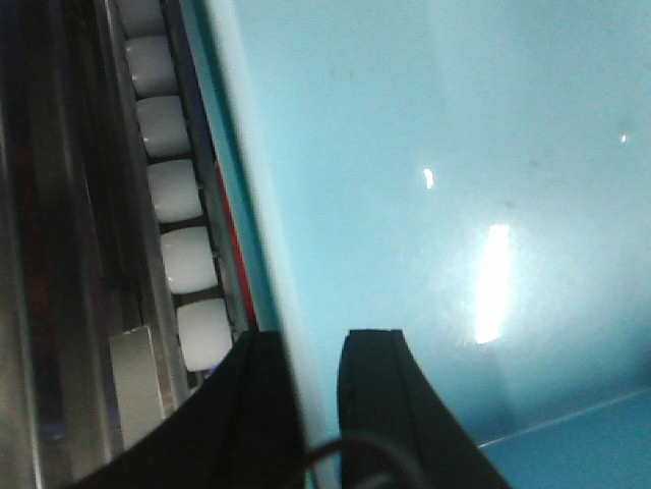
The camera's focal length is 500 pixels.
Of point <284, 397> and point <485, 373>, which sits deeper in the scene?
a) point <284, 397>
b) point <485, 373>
b
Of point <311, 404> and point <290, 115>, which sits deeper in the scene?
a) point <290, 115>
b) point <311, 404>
a
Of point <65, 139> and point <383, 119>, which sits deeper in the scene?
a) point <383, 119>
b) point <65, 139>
b
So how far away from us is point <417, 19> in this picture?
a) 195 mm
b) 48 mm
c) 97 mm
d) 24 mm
a
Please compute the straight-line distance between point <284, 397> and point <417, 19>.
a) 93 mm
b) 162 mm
b
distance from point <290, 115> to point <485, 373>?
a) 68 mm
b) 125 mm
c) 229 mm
b
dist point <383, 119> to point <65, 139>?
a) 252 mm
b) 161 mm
b
